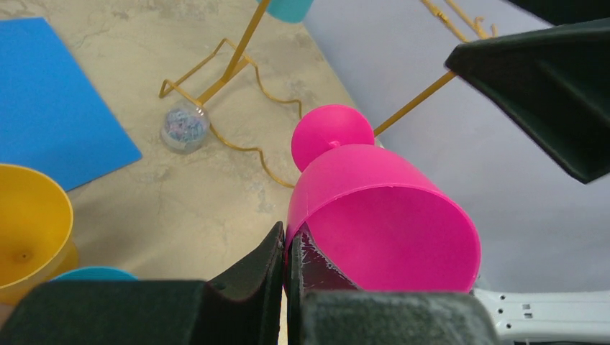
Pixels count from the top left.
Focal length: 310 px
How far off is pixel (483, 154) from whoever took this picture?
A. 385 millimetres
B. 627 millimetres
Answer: B
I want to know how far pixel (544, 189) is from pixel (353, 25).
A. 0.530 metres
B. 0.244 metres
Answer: A
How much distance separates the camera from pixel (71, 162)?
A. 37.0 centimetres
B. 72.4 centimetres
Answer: A
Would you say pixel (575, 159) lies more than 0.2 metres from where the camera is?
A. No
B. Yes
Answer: A
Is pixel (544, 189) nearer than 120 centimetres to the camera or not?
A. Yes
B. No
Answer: A
